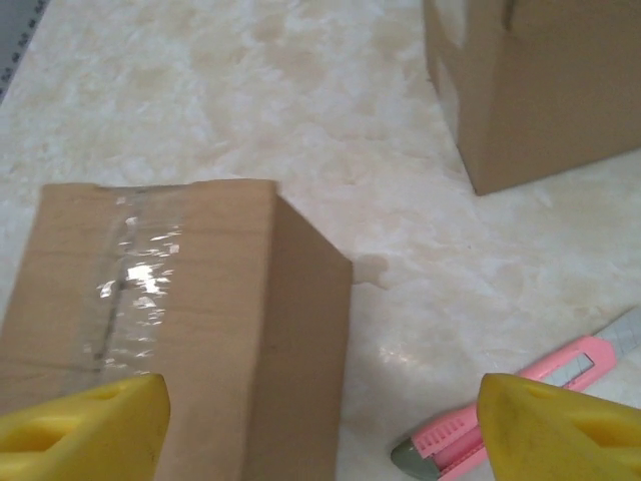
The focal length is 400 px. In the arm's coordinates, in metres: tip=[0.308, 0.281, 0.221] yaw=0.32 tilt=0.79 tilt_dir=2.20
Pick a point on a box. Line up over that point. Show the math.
Box: at (203, 285)
Where the gripper would land: (406, 373)
Gap right in the image: about -0.065 m
Gap up in the image: about 0.038 m
Image right, in the arm's axes = (cos(yaw), sin(yaw)) = (cos(0.32), sin(0.32)) = (0.949, 0.315)
Image up, in the arm's axes = (-sin(yaw), cos(yaw)) = (-0.315, 0.949)
Move = gap right * image right + gap up * image up = -0.065 * (0.949, 0.315) + 0.038 * (-0.315, 0.949) = (-0.074, 0.016) m
Target = tip + move = (0.308, 0.281) + (-0.074, 0.016) = (0.234, 0.297) m
Length of the move = sqrt((-0.074)^2 + 0.016^2) = 0.076 m
Lined up before moving (within 0.02 m)? 0.076 >= 0.02, so no
